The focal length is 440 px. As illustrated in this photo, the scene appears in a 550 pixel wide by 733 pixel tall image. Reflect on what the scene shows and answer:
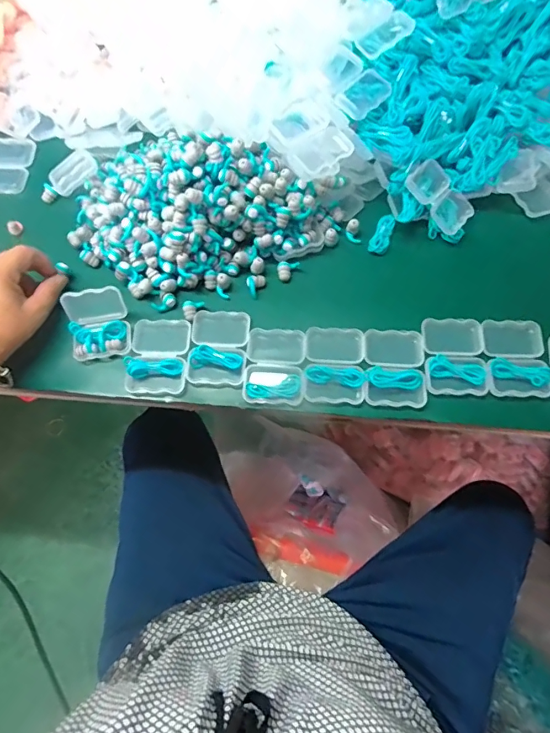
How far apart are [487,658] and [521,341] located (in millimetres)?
314

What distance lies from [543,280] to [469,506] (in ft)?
0.975

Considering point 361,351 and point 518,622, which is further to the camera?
point 518,622

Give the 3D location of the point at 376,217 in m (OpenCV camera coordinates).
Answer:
(0.114, -0.168, 0.494)

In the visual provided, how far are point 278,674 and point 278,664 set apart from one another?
0.017 m

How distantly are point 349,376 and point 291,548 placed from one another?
1.014ft

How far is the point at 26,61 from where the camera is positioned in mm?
574

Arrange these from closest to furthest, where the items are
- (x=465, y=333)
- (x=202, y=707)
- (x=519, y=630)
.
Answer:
(x=202, y=707), (x=465, y=333), (x=519, y=630)

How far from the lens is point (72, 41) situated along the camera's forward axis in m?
0.573

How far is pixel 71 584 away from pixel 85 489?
21.5 cm

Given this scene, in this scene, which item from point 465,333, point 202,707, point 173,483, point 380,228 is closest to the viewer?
point 202,707

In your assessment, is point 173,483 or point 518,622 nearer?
point 173,483

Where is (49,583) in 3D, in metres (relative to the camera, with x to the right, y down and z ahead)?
(-0.539, 0.518, 1.049)

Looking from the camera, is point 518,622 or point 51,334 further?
point 518,622

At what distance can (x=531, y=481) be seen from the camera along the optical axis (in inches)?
39.56

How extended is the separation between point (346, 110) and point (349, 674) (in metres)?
0.522

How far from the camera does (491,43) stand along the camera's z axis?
46.9cm

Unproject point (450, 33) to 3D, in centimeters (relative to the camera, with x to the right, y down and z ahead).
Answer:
(18.9, -35.7, 47.1)

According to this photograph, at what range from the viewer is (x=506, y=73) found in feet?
1.537

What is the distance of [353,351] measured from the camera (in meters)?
0.423

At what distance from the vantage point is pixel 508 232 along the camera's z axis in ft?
1.586

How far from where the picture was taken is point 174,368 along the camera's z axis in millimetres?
421

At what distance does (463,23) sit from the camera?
46.5 cm
